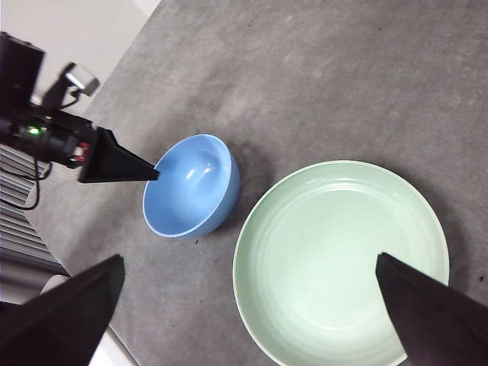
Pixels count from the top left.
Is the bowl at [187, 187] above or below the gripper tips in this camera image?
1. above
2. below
1
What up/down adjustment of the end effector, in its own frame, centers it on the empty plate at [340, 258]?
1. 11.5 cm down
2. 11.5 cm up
1
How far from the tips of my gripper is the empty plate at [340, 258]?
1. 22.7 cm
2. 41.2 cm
1
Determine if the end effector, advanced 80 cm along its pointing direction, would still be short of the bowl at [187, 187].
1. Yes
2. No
2
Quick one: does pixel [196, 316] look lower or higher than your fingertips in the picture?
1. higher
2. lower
2
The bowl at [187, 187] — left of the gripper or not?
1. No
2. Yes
2
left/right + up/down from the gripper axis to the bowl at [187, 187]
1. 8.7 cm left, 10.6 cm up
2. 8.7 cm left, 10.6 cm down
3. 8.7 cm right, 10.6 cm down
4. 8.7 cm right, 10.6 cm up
2
